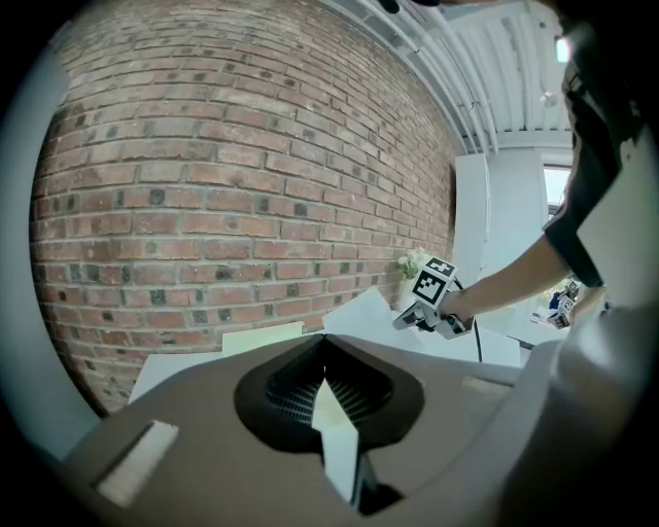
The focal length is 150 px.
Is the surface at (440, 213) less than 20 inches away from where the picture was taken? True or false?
False

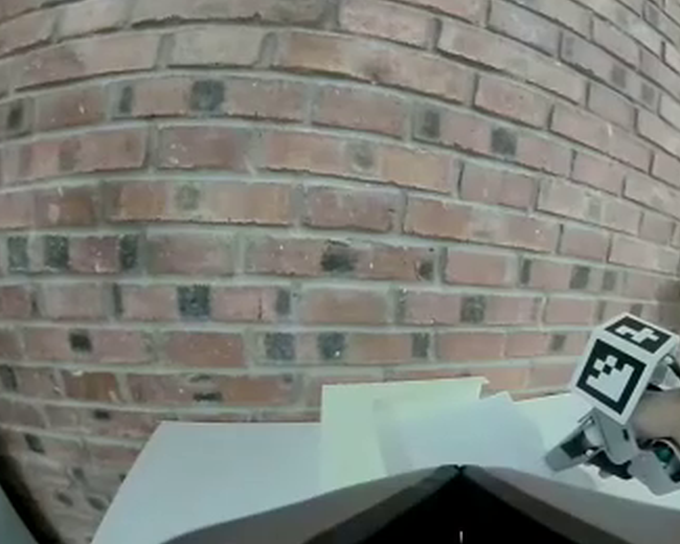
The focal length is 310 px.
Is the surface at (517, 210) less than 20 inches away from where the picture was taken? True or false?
True

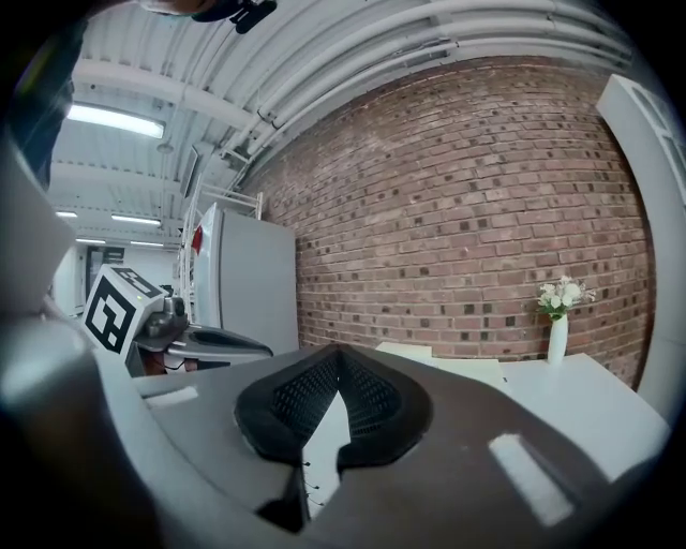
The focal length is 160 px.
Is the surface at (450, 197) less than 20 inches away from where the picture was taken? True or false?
False

